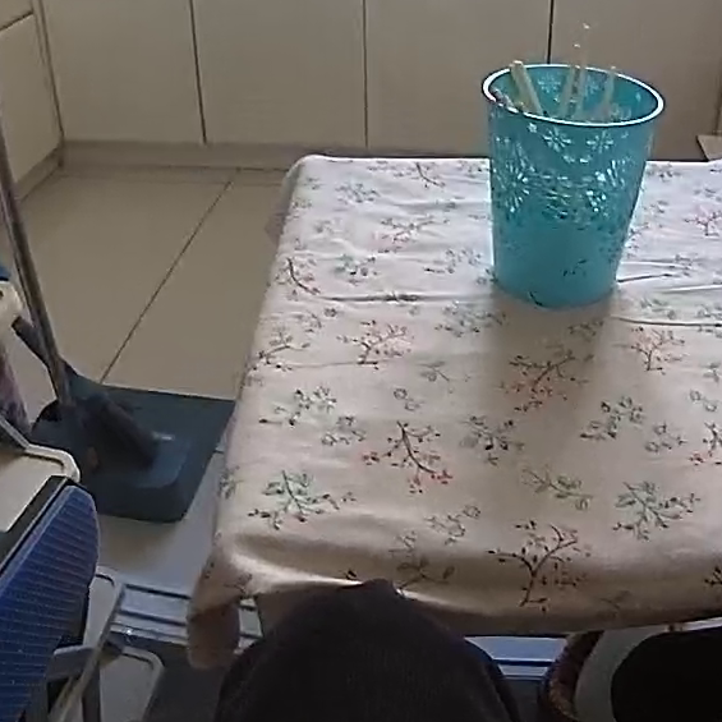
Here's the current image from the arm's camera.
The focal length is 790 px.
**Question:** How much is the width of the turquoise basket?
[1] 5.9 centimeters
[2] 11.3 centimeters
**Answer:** 2

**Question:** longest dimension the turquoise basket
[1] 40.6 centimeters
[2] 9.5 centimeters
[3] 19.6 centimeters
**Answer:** 3

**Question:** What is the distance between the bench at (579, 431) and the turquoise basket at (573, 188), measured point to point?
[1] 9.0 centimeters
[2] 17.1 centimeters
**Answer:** 2

